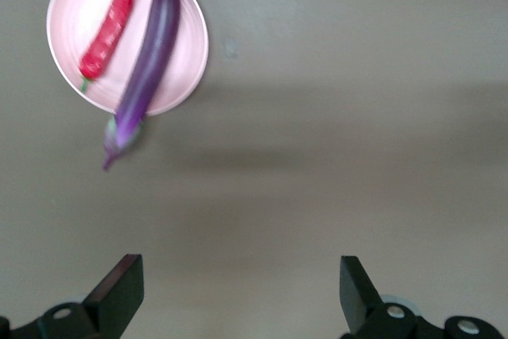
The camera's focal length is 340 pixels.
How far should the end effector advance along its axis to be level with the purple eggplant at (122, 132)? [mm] 266
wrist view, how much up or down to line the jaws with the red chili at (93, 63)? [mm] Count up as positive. 133
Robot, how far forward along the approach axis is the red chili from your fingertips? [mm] 278
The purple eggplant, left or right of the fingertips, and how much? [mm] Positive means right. -171
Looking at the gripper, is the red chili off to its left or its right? left
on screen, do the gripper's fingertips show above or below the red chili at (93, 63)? below
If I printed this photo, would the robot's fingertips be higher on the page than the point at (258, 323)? yes
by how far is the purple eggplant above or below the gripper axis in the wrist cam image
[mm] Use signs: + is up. 45
